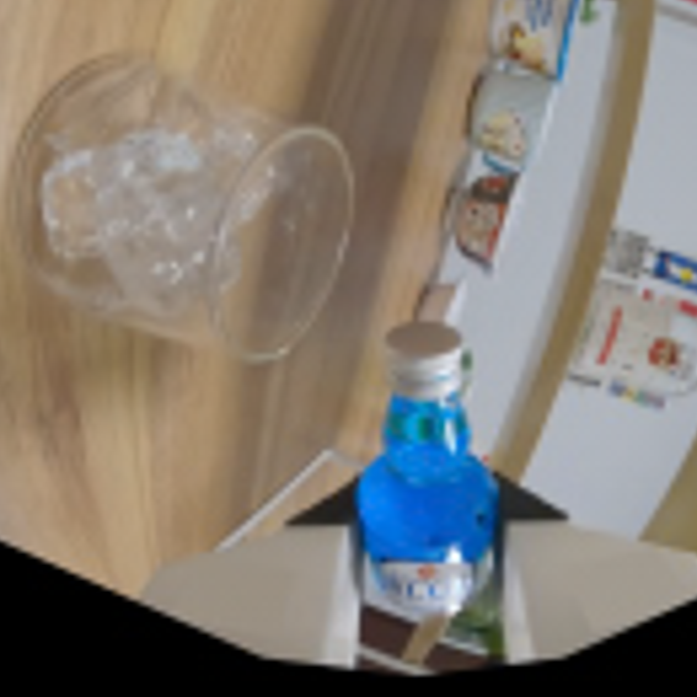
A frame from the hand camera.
Could you estimate how far the spot at (163, 34) is from the camera?
13 centimetres
Could you estimate how far the spot at (372, 410) is from the camera?
59 centimetres
Could you estimate how far the spot at (302, 67) is from the camera?
20 centimetres
Could you estimate how far the spot at (635, 99) is from the camera?
12 centimetres
Could you estimate how far the spot at (174, 83) is from the camera?
10 centimetres
Could you estimate how far the spot at (206, 479) is from the camera?
27 centimetres
distance from camera to the spot at (662, 335)?
16 centimetres
